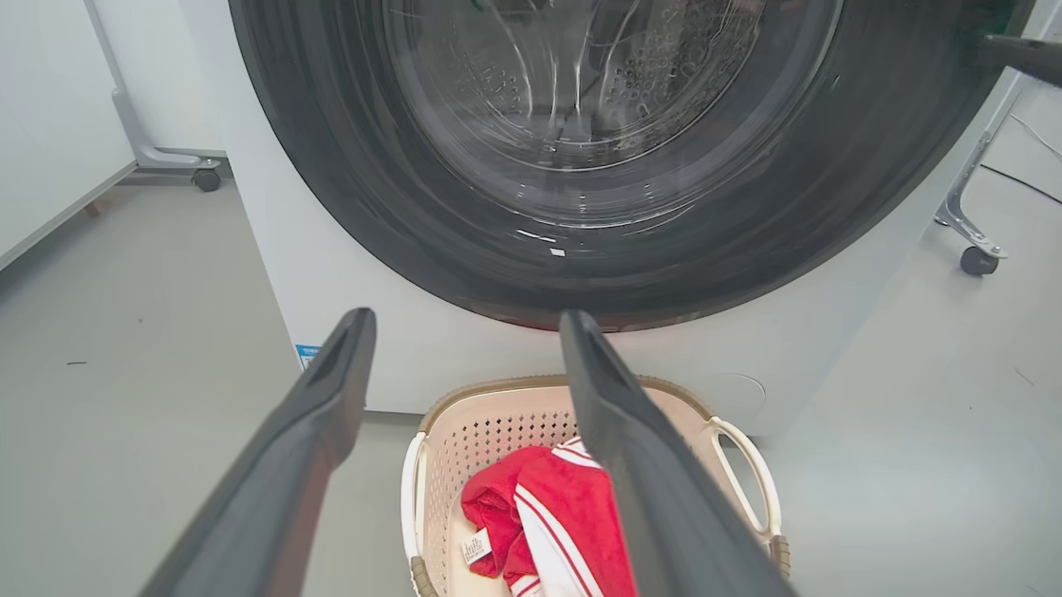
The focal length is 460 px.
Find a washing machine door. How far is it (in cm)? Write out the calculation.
Position in the image: (818, 227)
Opposite edges: (270, 122), (968, 122)
Size in the image = 968 − 270 = 698 px
True size ≈ 45.4 cm
Depth = focal length × true size ÷ size in the image = 460 × 45.4 ÷ 698 = 29.9 cm
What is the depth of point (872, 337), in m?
0.731
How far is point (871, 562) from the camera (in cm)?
46.2
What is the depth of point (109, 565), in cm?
45.0
